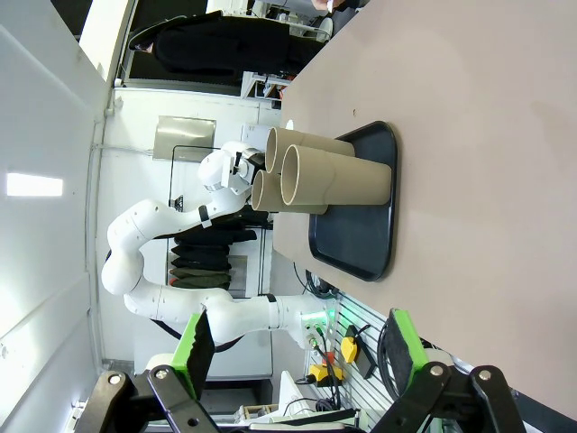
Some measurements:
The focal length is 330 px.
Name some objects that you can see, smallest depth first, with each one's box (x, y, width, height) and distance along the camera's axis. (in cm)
beige cardboard tube: [281, 145, 110, 61]; 42.8 cm
beige cardboard tube: [265, 128, 89, 46]; 57.2 cm
black tray: [308, 122, 90, 159]; 59.2 cm
beige cardboard tube: [252, 170, 75, 45]; 64.5 cm
black jacket: [153, 11, 137, 67]; 207.6 cm

